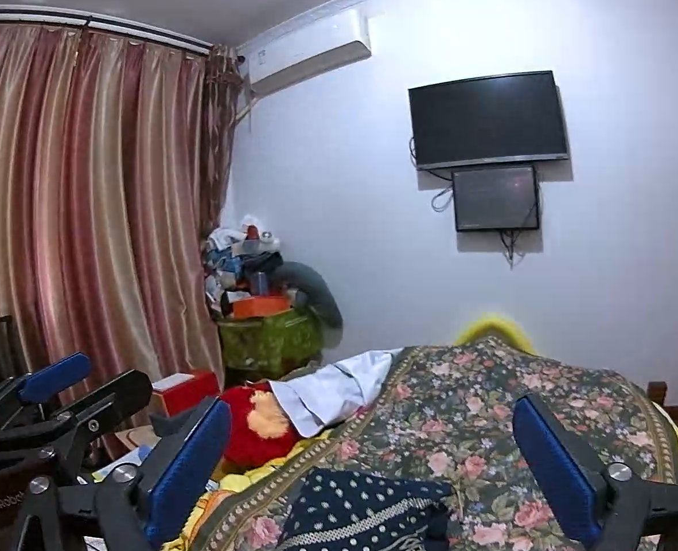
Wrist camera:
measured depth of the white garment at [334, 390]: 90.7 centimeters
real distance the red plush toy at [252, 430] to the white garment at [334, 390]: 25.8 centimeters
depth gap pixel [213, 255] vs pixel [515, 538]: 177.5 centimeters
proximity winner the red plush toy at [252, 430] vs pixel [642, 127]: the red plush toy at [252, 430]
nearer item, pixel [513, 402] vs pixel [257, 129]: pixel [513, 402]
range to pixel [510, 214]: 141.9 centimeters
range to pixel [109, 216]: 154.9 centimeters
